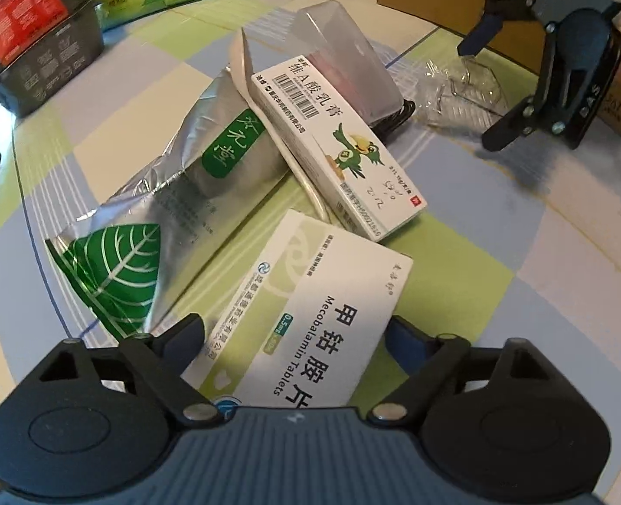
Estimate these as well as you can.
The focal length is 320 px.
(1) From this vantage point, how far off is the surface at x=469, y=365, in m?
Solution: 0.085 metres
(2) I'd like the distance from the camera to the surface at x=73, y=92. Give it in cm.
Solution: 27.8 centimetres
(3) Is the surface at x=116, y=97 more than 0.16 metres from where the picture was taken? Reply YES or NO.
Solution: YES
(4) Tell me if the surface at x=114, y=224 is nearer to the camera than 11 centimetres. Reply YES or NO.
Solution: NO
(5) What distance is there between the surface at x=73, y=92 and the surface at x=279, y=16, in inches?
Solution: 10.5 inches
